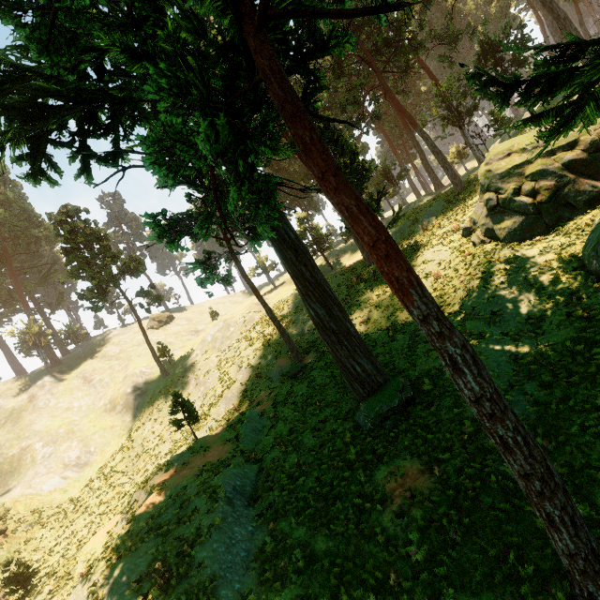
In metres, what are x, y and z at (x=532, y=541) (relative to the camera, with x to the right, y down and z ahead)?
(5.78, 5.99, 7.44)

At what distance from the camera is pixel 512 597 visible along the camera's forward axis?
21.8ft

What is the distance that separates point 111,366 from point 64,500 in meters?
23.8

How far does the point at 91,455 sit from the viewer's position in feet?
108

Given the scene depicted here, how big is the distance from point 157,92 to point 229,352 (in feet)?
103

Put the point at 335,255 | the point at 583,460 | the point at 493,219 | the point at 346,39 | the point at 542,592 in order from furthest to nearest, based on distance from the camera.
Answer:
the point at 335,255 → the point at 493,219 → the point at 346,39 → the point at 583,460 → the point at 542,592

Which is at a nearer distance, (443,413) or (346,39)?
(346,39)

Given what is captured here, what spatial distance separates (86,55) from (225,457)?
57.3ft

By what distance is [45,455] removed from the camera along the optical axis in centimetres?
3400

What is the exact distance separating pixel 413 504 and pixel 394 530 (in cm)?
95

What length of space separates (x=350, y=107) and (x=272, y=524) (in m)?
35.3

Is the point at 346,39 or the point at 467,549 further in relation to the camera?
the point at 346,39

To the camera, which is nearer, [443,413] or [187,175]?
[443,413]

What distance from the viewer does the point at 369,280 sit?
26.4 meters

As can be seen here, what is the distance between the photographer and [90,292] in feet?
110

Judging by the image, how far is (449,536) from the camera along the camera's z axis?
8.18 m

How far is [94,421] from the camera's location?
1499 inches

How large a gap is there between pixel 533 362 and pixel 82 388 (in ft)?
179

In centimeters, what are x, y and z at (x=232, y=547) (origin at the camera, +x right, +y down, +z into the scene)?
(-249, 918, 1115)

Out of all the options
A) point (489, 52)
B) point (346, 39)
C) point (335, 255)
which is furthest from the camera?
point (335, 255)

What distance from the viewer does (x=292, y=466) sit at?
13.9 meters

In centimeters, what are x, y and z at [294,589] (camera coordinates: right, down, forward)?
(-16, 911, 945)

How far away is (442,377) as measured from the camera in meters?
13.6
